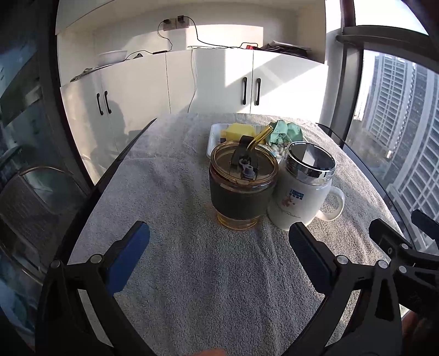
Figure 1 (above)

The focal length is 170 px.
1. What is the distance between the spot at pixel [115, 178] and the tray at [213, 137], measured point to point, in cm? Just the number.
26.9
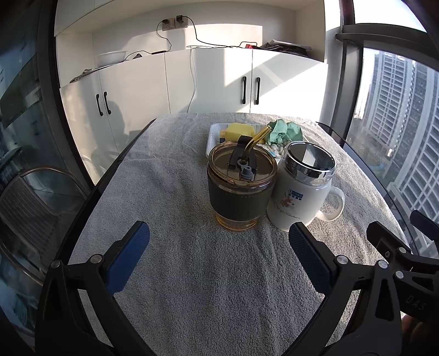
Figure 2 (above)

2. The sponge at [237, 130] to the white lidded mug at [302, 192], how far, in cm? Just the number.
25.6
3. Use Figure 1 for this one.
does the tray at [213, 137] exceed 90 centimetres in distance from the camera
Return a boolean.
false
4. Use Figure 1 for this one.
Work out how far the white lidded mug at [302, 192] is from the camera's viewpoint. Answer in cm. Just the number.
19.4
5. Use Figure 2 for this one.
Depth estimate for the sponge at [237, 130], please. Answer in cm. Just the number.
40.4
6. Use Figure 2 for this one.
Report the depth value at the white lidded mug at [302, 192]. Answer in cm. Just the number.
19.1
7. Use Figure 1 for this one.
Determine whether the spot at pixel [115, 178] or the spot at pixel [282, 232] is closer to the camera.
spot at pixel [282, 232]
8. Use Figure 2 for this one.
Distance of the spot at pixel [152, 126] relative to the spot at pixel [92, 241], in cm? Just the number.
47.3
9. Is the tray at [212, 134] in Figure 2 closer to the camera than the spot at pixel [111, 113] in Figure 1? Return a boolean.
true
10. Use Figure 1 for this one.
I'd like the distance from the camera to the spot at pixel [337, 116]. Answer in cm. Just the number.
66.2
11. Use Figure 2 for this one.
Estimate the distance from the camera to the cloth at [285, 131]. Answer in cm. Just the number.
36.4
